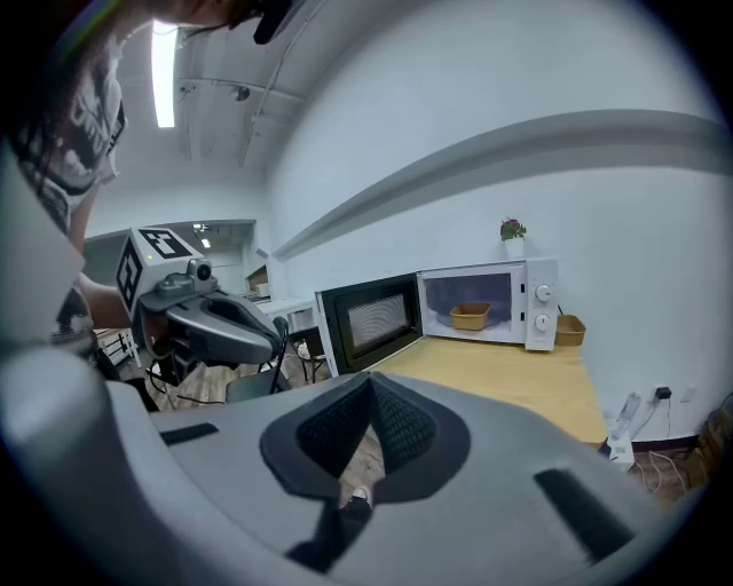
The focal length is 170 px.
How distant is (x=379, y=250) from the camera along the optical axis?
1147 millimetres

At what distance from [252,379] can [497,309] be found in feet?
4.667

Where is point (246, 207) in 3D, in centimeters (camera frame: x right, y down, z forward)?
(-207.2, -143.1, 244.3)

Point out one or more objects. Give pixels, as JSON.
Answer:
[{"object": "open microwave", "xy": [487, 303]}]

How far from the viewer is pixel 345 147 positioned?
39.49 inches

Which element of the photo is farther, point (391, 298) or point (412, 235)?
point (412, 235)

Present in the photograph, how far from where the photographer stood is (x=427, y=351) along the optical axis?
52.2 cm

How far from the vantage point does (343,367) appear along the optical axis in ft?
1.377

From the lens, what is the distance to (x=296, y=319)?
189.3cm

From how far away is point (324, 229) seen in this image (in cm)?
160.3

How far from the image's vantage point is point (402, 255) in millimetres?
1020

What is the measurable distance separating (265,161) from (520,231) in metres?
3.670

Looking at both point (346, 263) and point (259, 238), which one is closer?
point (346, 263)

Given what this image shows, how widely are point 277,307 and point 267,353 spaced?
6.231 ft

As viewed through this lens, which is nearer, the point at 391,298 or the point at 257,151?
the point at 391,298

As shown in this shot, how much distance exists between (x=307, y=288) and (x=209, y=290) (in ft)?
6.806

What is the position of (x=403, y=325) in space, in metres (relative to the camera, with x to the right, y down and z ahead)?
(0.122, 0.118, 0.576)

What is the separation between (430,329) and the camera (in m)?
0.611
